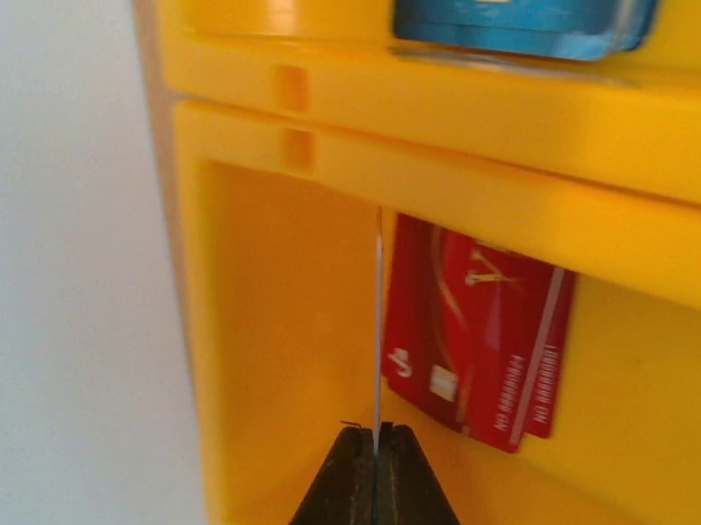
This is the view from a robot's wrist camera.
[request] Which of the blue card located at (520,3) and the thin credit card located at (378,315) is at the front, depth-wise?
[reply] blue card
